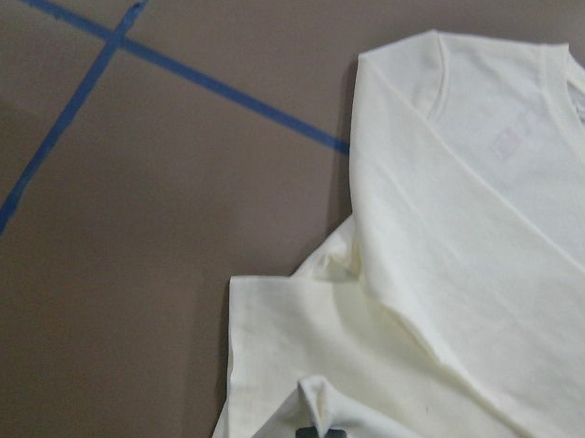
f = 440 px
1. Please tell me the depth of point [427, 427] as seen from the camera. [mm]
305 millimeters
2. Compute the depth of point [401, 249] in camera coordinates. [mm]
333 millimeters
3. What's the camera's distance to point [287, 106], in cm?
35.0 centimeters
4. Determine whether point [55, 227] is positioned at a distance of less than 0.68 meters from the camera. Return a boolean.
true
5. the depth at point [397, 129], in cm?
35.8 centimeters
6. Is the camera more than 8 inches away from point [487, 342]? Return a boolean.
true
